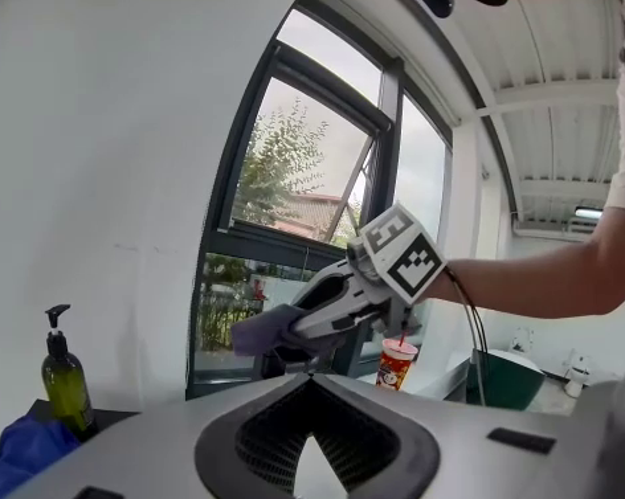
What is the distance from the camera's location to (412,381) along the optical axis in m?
1.056

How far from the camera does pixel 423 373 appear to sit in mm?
1186

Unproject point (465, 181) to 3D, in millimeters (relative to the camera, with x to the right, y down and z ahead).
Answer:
(1204, -572, 1357)

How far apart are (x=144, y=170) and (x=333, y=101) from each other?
914mm

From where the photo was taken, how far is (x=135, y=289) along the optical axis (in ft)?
0.933

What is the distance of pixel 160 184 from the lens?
31.0 cm

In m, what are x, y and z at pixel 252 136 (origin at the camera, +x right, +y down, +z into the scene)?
(-0.232, -0.448, 0.732)

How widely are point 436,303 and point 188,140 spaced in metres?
1.681

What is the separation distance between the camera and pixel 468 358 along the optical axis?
153.7 cm

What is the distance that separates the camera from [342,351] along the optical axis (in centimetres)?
97.5

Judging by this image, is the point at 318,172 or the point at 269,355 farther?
the point at 318,172

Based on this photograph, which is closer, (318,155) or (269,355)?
(269,355)

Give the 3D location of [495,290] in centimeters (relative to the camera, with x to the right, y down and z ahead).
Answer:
(23.8, 4.5, 20.1)

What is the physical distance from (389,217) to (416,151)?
5.144 ft

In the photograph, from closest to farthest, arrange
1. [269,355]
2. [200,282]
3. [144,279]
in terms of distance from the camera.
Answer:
1. [269,355]
2. [144,279]
3. [200,282]

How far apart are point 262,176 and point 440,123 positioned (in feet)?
5.784

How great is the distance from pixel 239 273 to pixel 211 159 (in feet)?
1.642

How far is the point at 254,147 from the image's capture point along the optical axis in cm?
74.0

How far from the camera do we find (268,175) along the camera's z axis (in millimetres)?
774

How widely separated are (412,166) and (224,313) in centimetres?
154.9

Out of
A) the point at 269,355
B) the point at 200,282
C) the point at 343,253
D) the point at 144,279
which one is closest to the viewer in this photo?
the point at 269,355

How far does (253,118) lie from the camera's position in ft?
2.140

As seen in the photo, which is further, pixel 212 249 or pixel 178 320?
pixel 212 249
